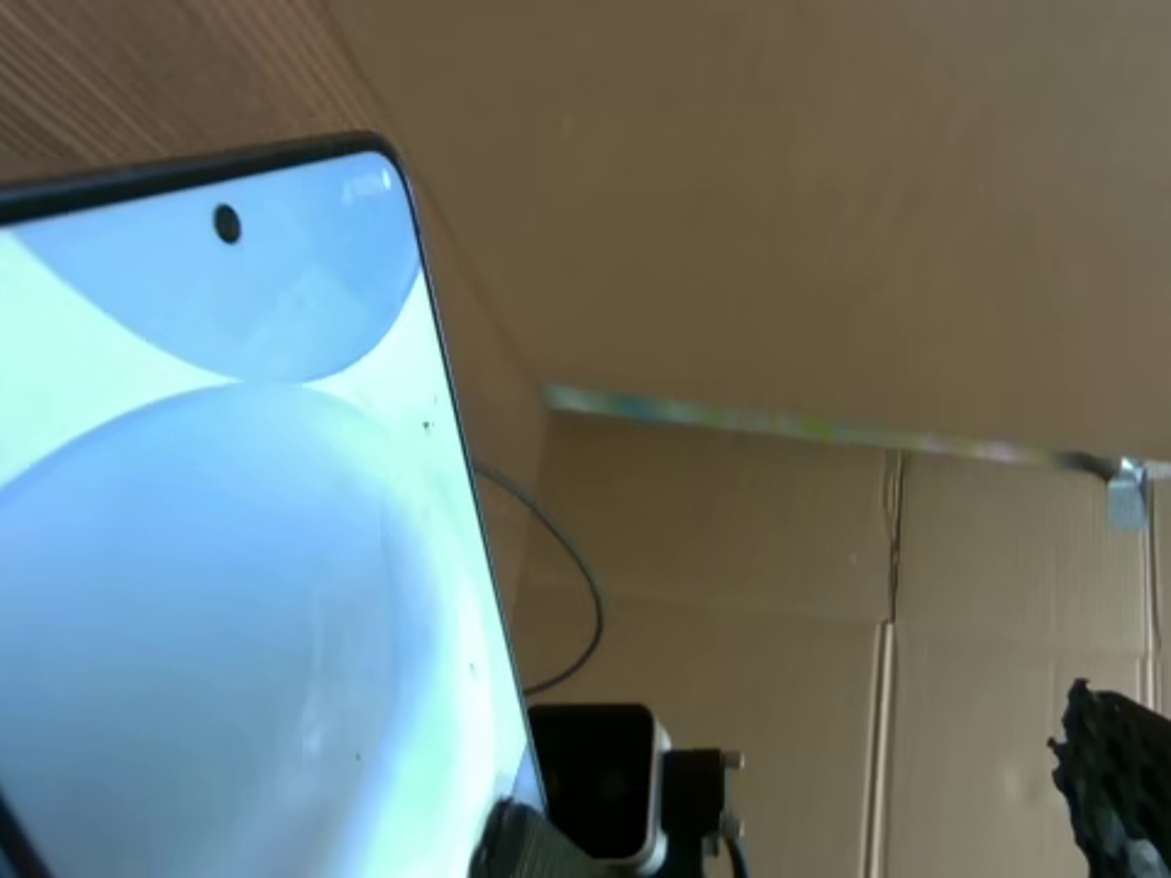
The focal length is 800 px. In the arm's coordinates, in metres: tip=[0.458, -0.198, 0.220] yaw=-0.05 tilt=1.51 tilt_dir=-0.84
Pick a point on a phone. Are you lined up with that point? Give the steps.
Phone: pixel (218, 703)
Spot straight below the gripper: (401, 690)
Gap right in the picture ≈ -0.001 m
Gap up in the picture ≈ 0.030 m
Picture right, in the arm's axes = (cos(yaw), sin(yaw)) = (cos(-0.05), sin(-0.05)) = (0.999, -0.050)
Picture up, in the arm's axes = (-sin(yaw), cos(yaw)) = (0.050, 0.999)
Move = gap right × picture right + gap up × picture up = -0.001 × (0.999, -0.050) + 0.030 × (0.050, 0.999) = (0.001, 0.030) m
Target = tip + move = (0.458, -0.198) + (0.001, 0.030) = (0.459, -0.168) m
Distance to move = √(0.001² + 0.030²) = 0.030 m
Lined up (within 0.02 m)? 0.030 ≥ 0.02, so no
